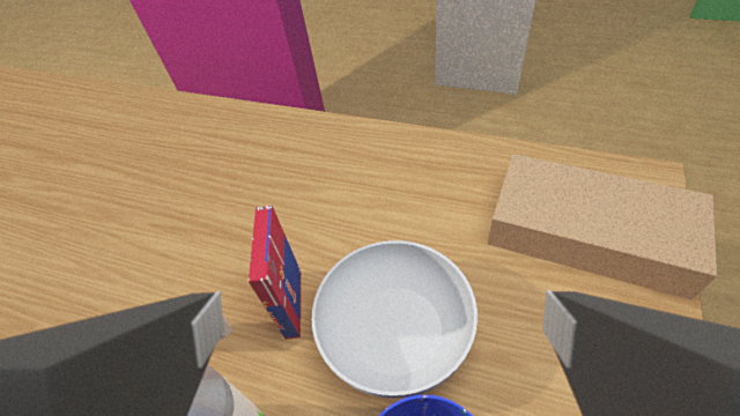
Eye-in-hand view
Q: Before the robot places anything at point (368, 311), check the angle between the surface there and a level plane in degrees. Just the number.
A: 0
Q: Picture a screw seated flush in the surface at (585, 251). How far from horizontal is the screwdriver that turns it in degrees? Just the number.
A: 0
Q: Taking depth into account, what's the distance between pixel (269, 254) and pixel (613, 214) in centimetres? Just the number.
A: 33.0
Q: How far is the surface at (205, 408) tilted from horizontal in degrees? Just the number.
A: 58
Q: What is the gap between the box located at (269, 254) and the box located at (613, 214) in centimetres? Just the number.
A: 20.5
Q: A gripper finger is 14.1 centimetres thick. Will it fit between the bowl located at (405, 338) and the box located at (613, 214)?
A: No.
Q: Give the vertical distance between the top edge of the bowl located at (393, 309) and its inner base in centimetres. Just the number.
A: 4.4
